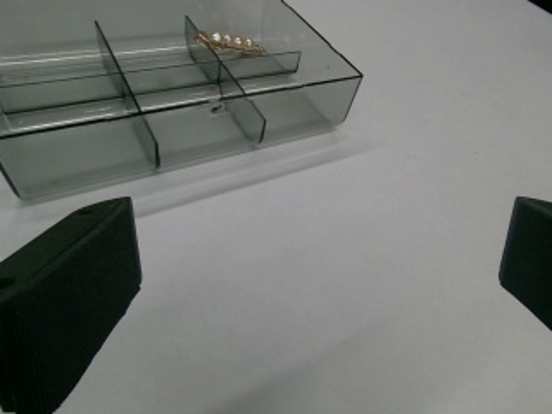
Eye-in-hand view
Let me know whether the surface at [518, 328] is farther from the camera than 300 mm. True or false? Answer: false
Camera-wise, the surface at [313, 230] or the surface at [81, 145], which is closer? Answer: the surface at [81, 145]
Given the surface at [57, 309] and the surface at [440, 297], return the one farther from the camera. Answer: the surface at [440, 297]
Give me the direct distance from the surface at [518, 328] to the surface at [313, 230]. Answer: 112 mm
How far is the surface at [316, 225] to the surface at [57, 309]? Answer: 146 mm
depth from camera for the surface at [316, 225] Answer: 198 mm
